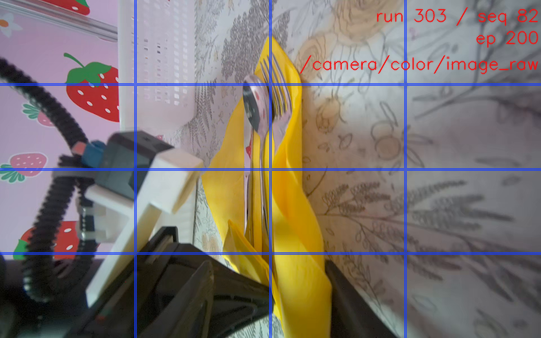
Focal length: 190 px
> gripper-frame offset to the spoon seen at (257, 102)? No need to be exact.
Left by 6 mm, up by 61 mm, forward by 92 mm
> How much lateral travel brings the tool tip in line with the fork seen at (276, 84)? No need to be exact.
Right by 9 mm
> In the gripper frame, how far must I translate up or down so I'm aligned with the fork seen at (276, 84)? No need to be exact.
Up by 73 mm
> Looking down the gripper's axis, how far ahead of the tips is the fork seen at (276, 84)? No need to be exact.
91 mm
